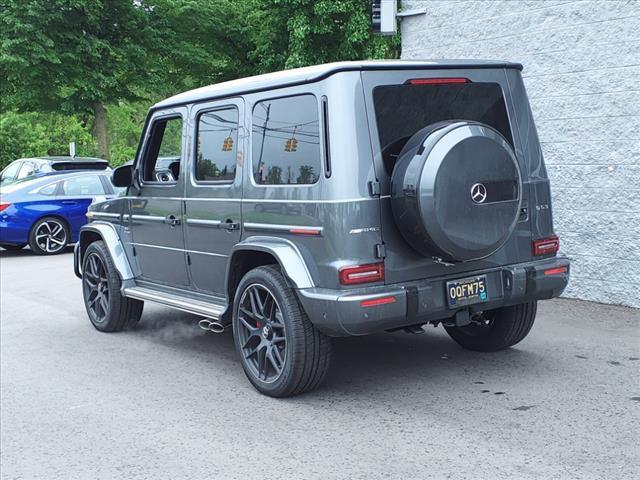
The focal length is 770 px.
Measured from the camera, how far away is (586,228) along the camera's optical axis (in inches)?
297

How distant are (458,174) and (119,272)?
11.6 ft

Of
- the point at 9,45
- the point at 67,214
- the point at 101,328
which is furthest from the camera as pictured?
the point at 9,45

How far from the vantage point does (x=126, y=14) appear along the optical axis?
23953 millimetres

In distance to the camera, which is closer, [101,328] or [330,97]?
[330,97]

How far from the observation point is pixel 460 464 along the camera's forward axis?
376 centimetres

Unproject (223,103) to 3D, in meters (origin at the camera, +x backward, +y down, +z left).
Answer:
(-5.50, -0.98, 0.69)

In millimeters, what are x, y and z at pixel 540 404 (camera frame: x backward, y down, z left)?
(-4586, 982, -1316)

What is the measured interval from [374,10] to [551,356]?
5.26m

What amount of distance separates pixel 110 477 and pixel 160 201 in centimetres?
281

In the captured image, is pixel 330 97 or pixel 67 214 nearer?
pixel 330 97

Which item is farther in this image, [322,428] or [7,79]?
[7,79]

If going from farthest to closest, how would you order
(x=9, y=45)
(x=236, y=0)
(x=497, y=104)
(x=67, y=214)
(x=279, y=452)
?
(x=236, y=0), (x=9, y=45), (x=67, y=214), (x=497, y=104), (x=279, y=452)

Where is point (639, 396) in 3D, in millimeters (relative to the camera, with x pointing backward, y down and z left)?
(-4703, 958, -1955)

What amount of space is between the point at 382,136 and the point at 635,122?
3.57 metres

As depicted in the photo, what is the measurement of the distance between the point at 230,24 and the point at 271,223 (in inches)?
876

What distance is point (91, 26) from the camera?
921 inches

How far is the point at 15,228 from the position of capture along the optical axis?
1346 centimetres

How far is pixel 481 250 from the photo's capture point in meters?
4.59

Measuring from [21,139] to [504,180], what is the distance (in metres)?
31.5

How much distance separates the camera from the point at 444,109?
4844 millimetres

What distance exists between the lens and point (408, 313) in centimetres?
454

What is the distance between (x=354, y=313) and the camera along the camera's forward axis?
14.4 ft
